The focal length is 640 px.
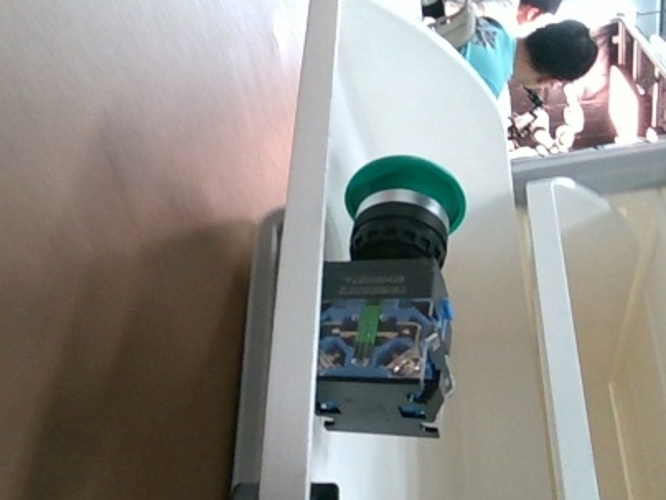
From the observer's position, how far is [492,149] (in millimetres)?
296

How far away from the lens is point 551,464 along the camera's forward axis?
27.1cm

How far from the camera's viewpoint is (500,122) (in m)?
0.29

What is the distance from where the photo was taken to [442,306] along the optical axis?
18.7cm

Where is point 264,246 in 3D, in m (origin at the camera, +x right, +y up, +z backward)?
(-0.038, 0.002, -0.356)

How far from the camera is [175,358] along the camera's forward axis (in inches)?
10.45

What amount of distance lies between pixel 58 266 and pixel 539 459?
0.20 meters

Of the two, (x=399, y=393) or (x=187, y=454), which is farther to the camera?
(x=187, y=454)

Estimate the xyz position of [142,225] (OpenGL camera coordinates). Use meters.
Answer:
(-0.075, 0.010, -0.251)

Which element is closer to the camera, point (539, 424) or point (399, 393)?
point (399, 393)

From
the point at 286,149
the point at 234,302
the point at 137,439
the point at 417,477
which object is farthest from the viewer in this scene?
the point at 286,149

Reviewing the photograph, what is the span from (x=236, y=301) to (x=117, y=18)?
0.474 ft

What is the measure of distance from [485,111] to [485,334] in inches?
4.06

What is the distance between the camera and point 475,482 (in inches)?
10.89

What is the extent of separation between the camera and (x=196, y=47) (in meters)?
0.32

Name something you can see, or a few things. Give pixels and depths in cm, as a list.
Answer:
- button (388, 306): 18.6 cm

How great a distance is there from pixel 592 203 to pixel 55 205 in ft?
0.82

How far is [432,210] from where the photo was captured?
21.7cm
